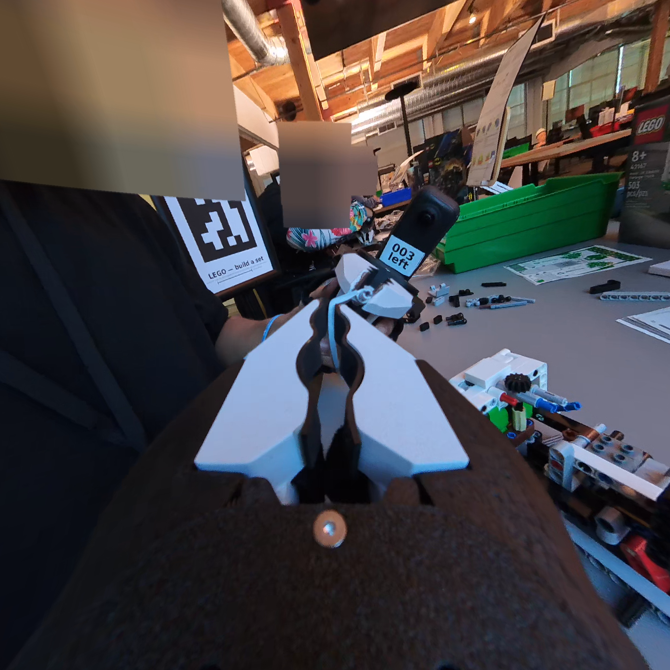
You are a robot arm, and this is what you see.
### From the camera's point of view, which is nearer: the point at (570, 49) or the point at (349, 312)?
point at (349, 312)

### Find the distance between the point at (272, 408) and the point at (567, 502). I need it in cm. Just the number.
15.9

### Depth of the point at (272, 408) from the viewer, in cm? Just the number.
7.8

